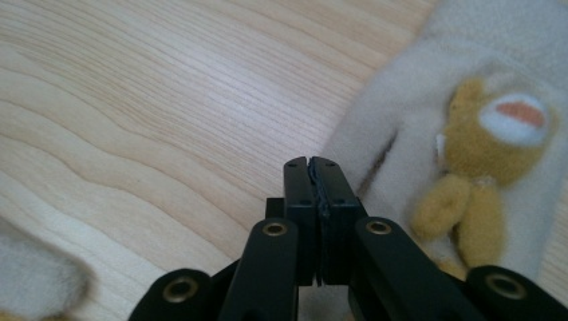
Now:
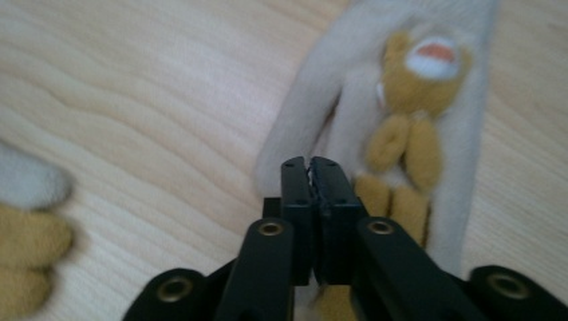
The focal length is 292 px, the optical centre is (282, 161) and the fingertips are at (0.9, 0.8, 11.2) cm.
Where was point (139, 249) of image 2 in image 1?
out of view
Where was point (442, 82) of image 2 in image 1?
[523, 149]
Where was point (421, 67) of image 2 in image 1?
[499, 127]
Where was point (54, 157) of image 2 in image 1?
[67, 243]
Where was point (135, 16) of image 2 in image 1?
[159, 71]
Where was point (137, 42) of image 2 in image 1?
[161, 101]
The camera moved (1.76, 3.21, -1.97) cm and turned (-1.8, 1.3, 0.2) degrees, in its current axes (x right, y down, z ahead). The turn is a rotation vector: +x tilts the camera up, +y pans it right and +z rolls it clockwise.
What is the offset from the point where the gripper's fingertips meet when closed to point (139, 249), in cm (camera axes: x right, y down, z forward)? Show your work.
Match in image 1: out of view, so can't triangulate
Depth ≈ 12.5 cm
Right of the camera = (x - centre x) × depth / focal length = (139 - 282) × 12.5 / 292 = -6.1 cm
Down from the camera = (y - centre y) × depth / focal length = (249 - 161) × 12.5 / 292 = 3.8 cm
Offset = (right, down, depth) - fingertips = (-6.1, 3.8, 12.5) - (0.9, 0.8, 11.2) = (-7.0, 3.0, 1.3) cm
Would the fingertips close on that exact spot? no
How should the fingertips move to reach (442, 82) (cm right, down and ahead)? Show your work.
Match in image 1: (523, 149)
Lens distortion: small
Without the rotation = (523, 149) rotated by (1.8, -1.3, -0.2) degrees = (512, 139)
Disparity in x = 512 - 442 = 70 px
Pixels from centre = 512 - 282 = 230 px
Depth = (focal length × move right - pixels from centre × move ahead) / disparity = (292 × 1.76 - 230 × (-1.97)) / 70 = (513.92 - (-453.1)) / 70 = 967.02 / 70 = 13.8 cm
Right of the camera = (x - centre x) × depth / focal length = (442 - 282) × 13.8 / 292 = 7.6 cm
Down from the camera = (y - centre y) × depth / focal length = (82 - 161) × 13.8 / 292 = -3.7 cm
Offset = (right, down, depth) - fingertips = (7.6, -3.7, 13.8) - (0.9, 0.8, 11.2) = (6.7, -4.5, 2.6) cm
Would the fingertips close on that exact spot? no
